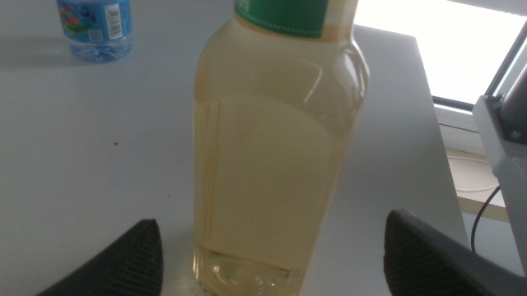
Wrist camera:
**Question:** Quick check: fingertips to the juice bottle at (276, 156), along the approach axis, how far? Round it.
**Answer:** Moving straight along its axis, the tool tip reaches the level of the juice bottle at (276, 156) after 3cm.

